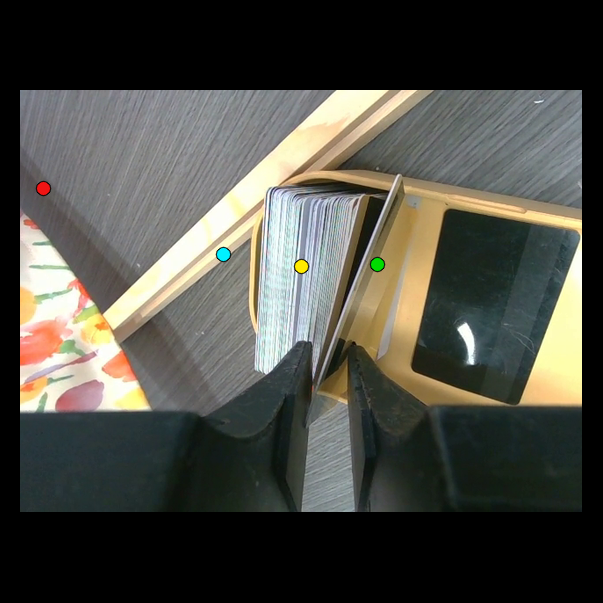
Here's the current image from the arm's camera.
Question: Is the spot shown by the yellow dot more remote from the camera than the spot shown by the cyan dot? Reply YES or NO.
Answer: NO

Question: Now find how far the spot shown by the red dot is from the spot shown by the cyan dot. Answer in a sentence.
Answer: The estimated distance from the spot shown by the red dot to the spot shown by the cyan dot is 209 mm.

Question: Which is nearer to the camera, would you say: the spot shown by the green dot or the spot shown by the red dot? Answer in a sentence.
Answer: The nearer to the camera, of the spot shown by the green dot and the spot shown by the red dot, is the spot shown by the green dot.

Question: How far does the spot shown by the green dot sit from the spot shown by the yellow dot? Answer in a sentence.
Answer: The vector from the spot shown by the yellow dot to the spot shown by the green dot has a length of 31 mm.

